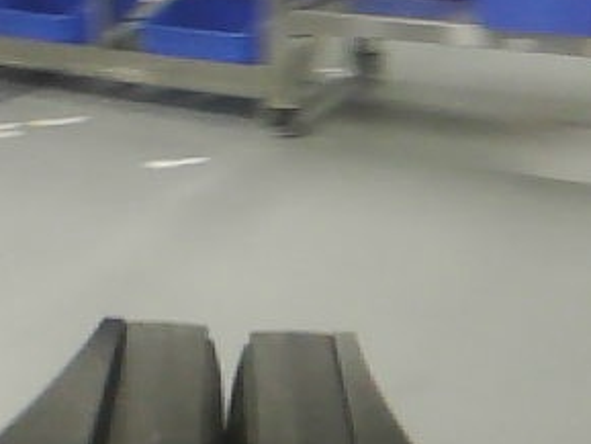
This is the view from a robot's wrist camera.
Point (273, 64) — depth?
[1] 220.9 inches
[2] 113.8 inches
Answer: 2
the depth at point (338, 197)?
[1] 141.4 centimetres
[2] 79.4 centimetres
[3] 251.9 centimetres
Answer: 3
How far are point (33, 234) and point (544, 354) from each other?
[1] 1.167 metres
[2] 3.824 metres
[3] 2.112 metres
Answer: 1
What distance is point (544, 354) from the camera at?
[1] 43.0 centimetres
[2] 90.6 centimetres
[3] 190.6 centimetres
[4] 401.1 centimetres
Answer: 3
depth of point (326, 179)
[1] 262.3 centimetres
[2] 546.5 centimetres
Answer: 1
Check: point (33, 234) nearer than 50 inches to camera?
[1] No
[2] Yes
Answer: 1
